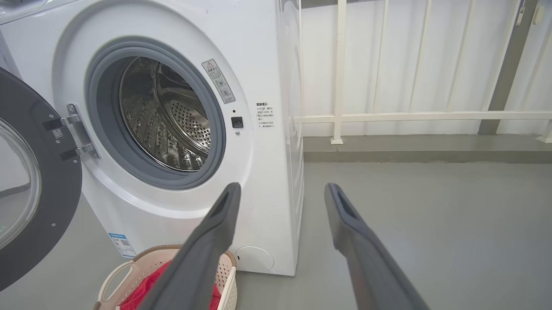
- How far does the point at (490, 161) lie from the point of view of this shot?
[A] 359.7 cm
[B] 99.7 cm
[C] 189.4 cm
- [B] 99.7 cm
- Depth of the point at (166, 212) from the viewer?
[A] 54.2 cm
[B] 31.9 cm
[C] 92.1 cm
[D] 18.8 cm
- [A] 54.2 cm
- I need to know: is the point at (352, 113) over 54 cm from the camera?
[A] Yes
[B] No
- [A] Yes
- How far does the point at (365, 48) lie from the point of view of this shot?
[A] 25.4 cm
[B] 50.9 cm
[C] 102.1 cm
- [C] 102.1 cm
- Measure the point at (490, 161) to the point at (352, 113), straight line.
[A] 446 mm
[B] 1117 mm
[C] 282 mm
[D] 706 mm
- [D] 706 mm
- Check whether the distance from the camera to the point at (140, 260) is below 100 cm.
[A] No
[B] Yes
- [B] Yes
